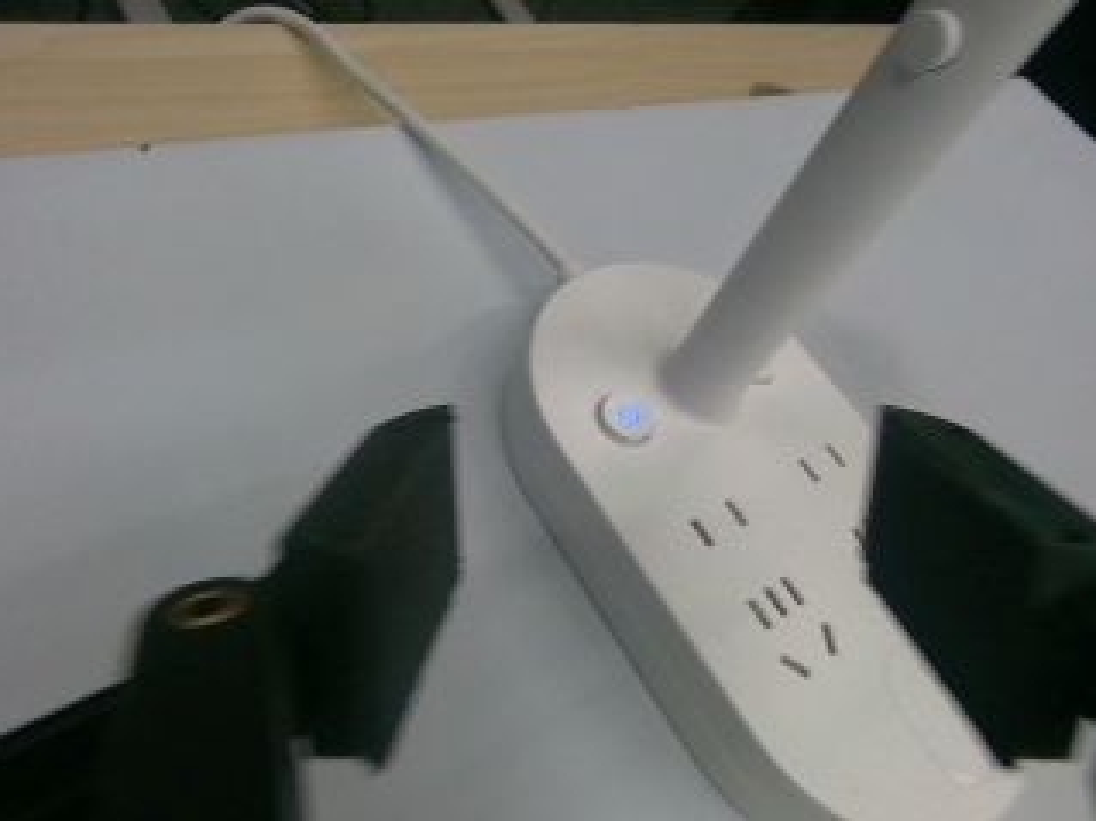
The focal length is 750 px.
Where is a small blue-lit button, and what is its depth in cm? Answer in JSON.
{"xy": [620, 417], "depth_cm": 19.7}
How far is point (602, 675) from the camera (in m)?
0.19
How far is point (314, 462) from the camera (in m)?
0.20
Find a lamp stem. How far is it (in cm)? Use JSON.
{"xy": [833, 207], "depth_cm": 15.3}
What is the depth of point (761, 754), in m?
0.17
